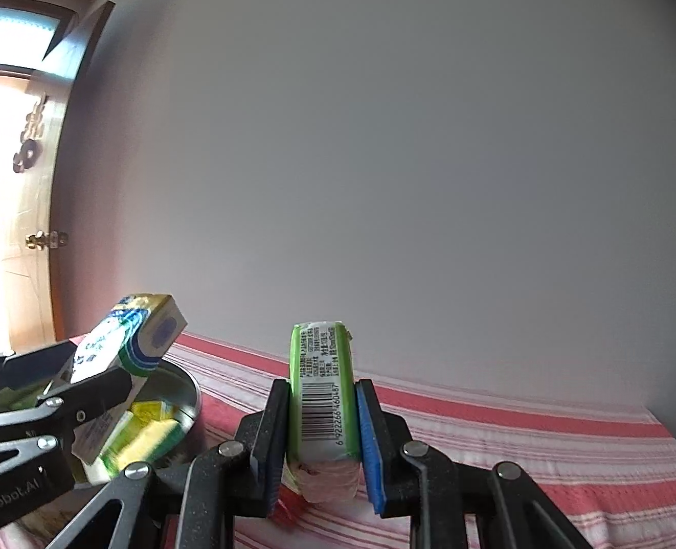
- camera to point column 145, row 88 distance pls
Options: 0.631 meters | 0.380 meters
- 0.631 meters
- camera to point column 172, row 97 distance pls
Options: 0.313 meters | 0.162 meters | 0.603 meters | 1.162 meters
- 0.603 meters
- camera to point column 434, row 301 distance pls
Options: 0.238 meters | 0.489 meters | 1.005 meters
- 0.489 meters
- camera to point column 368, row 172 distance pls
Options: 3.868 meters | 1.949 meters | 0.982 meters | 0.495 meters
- 0.495 meters
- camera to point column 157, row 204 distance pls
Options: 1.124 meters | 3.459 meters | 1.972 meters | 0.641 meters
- 0.641 meters
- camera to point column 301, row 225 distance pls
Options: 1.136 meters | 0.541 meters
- 0.541 meters
